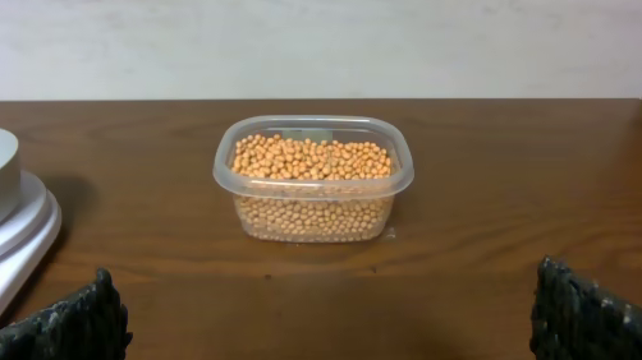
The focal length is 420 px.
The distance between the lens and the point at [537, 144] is 50.9 cm.
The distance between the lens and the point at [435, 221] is 38.2 cm.
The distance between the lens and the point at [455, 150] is 49.2 cm.
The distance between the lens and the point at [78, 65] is 55.2 cm.
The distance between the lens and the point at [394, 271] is 32.9 cm.
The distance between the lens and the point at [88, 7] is 51.1 cm.
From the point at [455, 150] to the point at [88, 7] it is 49.0 cm.
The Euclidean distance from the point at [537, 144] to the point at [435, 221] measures 22.1 cm.
